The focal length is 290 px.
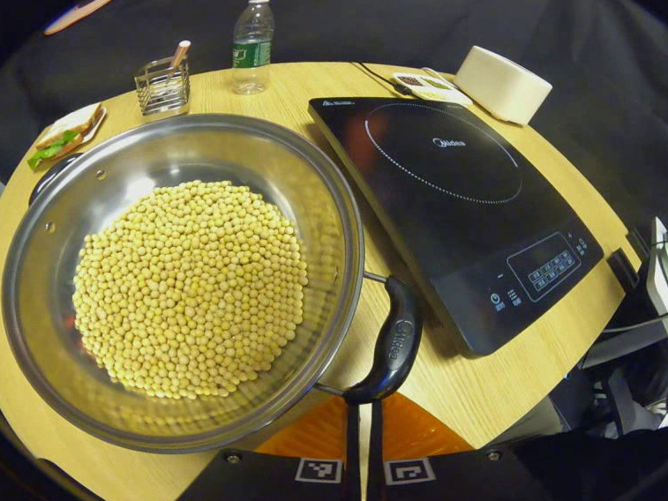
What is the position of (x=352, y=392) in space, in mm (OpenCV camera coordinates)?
(7, 71, 109)

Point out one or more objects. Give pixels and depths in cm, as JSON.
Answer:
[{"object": "pot handle", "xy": [389, 347], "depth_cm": 11.2}]

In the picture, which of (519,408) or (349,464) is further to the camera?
(519,408)

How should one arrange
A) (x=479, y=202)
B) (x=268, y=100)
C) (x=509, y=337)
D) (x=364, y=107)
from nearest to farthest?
1. (x=509, y=337)
2. (x=479, y=202)
3. (x=364, y=107)
4. (x=268, y=100)

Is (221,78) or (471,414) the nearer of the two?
(471,414)

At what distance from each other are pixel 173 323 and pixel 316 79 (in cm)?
51.6

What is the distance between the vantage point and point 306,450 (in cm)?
7.4

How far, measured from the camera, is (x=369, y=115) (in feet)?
0.905

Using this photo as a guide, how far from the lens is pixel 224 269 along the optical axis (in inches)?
7.75

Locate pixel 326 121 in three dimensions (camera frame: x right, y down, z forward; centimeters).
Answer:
(-0.9, -14.9, 26.0)

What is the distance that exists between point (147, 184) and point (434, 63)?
89.5 centimetres

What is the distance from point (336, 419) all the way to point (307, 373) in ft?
0.086

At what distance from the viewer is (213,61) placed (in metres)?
0.486

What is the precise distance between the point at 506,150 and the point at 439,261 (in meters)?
0.238

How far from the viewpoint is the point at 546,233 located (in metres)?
0.214

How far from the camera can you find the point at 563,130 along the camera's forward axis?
0.586m

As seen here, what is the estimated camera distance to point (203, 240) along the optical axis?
0.206 metres

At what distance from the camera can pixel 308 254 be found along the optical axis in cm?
20.2
